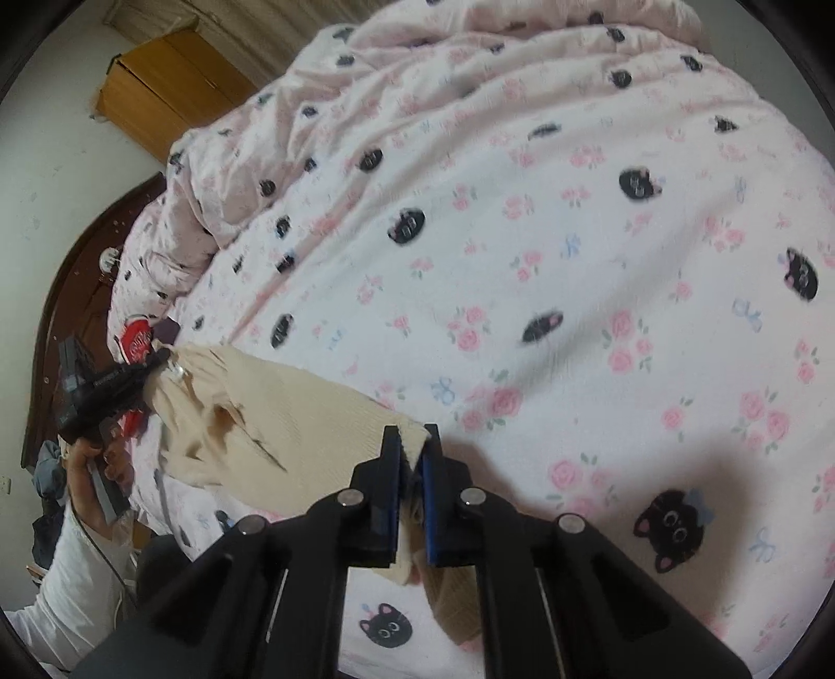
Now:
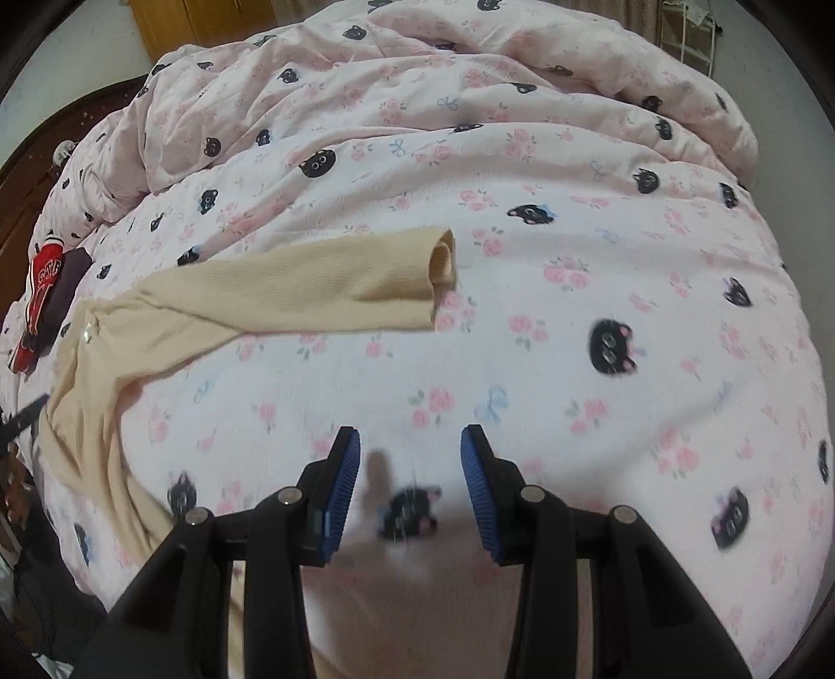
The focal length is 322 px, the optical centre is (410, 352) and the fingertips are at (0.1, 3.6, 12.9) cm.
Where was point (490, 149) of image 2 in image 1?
[495, 100]
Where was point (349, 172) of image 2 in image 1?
[397, 156]
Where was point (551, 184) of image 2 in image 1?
[550, 108]
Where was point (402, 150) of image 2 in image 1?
[430, 126]
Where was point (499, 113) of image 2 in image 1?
[488, 74]
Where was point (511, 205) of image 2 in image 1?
[528, 131]
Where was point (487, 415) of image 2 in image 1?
[569, 254]
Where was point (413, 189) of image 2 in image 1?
[452, 149]
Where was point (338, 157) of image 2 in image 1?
[384, 150]
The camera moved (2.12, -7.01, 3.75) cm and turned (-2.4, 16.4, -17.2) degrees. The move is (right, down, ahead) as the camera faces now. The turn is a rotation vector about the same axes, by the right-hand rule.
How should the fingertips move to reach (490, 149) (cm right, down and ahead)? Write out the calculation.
Same point in image 1: (495, 100)
Lens distortion: too large to triangulate
Depth by eye: about 21.2 cm
Right of the camera: about 6.4 cm
Down from the camera: about -16.0 cm
From the fingertips = (right, down, depth) - fingertips = (6.4, -16.0, 21.2) - (0.1, 3.6, 12.9) = (6.3, -19.6, 8.3) cm
Between the fingers? no
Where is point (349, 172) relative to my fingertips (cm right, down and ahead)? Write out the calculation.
Same point in image 1: (397, 156)
Lens distortion: too large to triangulate
Depth by eye: about 24.0 cm
Right of the camera: about -5.2 cm
Down from the camera: about -15.3 cm
From the fingertips = (right, down, depth) - fingertips = (-5.2, -15.3, 24.0) - (0.1, 3.6, 12.9) = (-5.3, -18.9, 11.1) cm
Between the fingers? no
